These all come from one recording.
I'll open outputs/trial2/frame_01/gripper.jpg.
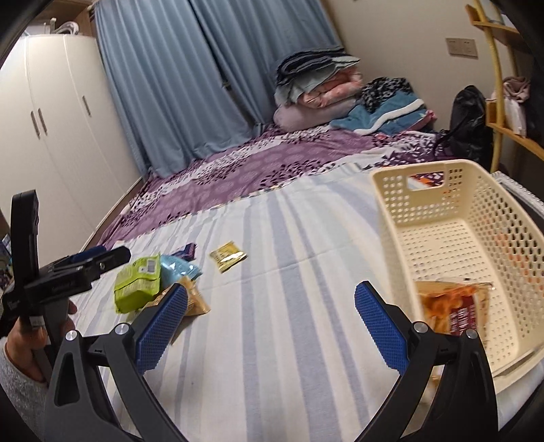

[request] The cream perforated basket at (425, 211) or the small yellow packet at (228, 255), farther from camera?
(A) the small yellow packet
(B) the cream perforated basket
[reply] A
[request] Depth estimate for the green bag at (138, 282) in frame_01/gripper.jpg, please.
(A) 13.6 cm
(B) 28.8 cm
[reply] B
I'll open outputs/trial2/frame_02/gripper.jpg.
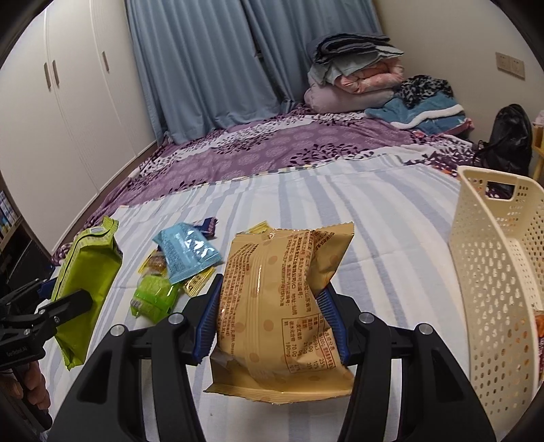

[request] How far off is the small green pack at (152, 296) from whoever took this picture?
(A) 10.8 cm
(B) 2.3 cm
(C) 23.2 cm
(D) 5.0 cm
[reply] C
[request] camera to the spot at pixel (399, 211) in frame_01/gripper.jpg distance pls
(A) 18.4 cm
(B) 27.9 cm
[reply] B
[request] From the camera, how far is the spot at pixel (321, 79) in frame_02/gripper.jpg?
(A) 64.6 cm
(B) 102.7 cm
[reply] B
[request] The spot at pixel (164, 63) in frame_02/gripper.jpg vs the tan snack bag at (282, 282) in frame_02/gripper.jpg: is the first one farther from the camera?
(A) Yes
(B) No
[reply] A
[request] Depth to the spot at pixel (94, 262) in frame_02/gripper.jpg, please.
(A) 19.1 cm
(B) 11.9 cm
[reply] B
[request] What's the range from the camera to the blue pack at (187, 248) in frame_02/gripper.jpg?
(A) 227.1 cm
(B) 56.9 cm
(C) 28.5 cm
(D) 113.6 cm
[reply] C
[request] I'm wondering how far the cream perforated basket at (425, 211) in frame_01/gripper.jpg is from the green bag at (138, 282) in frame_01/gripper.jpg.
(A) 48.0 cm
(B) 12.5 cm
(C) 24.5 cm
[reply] A
